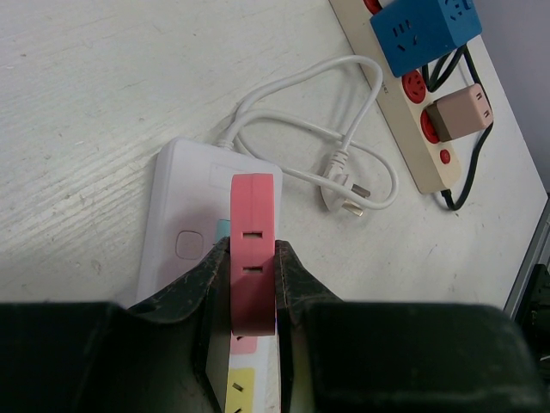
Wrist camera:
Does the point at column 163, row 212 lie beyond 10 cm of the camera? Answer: Yes
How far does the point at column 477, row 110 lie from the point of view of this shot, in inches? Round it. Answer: 12 in
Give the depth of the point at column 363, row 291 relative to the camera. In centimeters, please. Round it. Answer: 30 cm
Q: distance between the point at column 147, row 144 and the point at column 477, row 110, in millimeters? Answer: 285 mm
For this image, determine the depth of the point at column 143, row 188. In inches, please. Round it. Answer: 8 in
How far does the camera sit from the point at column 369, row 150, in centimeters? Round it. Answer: 30 cm
